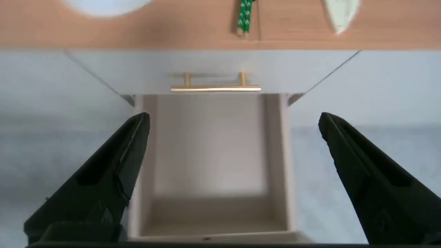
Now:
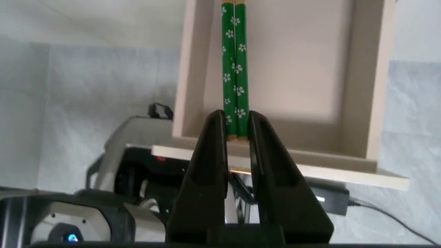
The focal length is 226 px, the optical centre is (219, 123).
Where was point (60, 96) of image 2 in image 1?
out of view
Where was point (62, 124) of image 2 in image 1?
out of view
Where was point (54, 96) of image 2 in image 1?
out of view
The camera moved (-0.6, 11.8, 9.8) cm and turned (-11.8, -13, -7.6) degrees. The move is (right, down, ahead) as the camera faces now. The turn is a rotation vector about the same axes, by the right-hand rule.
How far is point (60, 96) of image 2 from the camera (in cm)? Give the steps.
Same point in image 1: out of view, so can't triangulate
Estimated depth ~ 104.4 cm
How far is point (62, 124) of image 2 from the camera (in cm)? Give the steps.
Same point in image 1: out of view, so can't triangulate
Estimated depth ~ 106.5 cm
